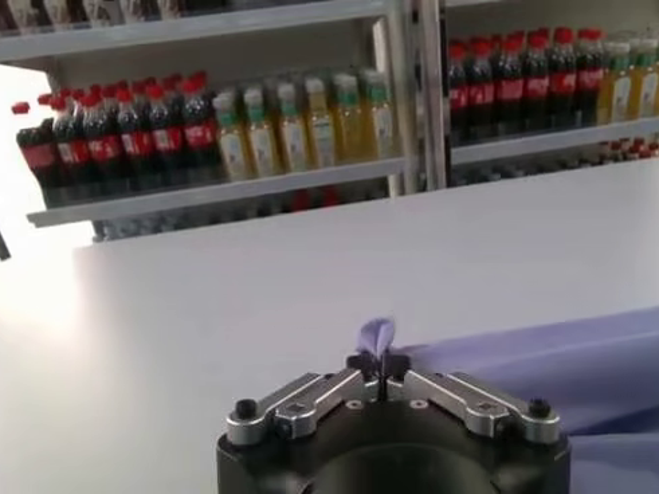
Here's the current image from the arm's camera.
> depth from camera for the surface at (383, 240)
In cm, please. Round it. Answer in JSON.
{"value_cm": 46}
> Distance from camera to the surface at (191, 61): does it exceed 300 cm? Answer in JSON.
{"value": false}
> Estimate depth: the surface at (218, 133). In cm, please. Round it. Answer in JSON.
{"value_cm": 105}
